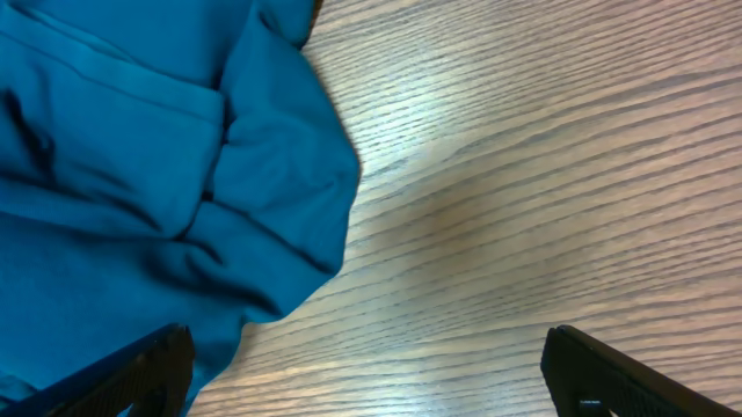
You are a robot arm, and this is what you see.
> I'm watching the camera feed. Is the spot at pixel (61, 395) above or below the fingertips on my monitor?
below
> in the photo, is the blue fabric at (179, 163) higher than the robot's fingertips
yes
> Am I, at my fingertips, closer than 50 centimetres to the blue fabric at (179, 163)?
yes
